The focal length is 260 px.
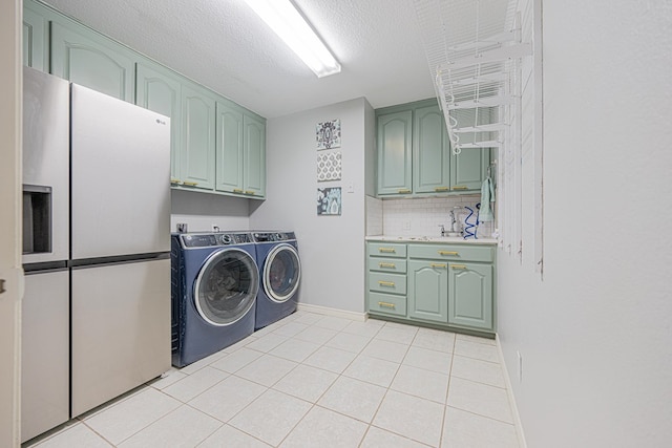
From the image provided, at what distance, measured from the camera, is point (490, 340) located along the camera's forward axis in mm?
2357

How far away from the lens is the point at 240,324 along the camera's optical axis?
233cm

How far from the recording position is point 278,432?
130cm

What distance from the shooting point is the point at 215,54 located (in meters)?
2.11

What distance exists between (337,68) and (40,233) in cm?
225

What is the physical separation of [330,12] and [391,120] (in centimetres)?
156

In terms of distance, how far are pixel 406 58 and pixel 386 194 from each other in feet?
4.56

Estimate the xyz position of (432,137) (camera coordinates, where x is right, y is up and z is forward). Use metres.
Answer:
(1.05, 0.94, 2.88)

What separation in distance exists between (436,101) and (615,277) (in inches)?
113

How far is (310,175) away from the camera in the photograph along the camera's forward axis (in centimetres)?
312

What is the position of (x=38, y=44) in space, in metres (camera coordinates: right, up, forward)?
(-1.76, 1.06, 1.56)

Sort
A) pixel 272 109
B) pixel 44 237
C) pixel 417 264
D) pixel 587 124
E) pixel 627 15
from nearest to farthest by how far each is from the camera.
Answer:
1. pixel 627 15
2. pixel 587 124
3. pixel 44 237
4. pixel 417 264
5. pixel 272 109

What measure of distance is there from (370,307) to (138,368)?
199 centimetres

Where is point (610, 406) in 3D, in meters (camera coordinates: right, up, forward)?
(0.48, -0.32, 0.46)

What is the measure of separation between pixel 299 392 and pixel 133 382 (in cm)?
100

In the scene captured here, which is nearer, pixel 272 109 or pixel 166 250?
pixel 166 250

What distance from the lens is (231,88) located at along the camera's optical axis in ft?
8.66

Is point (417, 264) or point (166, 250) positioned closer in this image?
point (166, 250)

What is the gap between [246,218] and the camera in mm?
3508

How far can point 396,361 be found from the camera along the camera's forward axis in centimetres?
198

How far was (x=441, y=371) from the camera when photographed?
1.83m

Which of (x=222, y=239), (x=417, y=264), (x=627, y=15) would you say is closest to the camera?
(x=627, y=15)

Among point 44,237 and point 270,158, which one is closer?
point 44,237
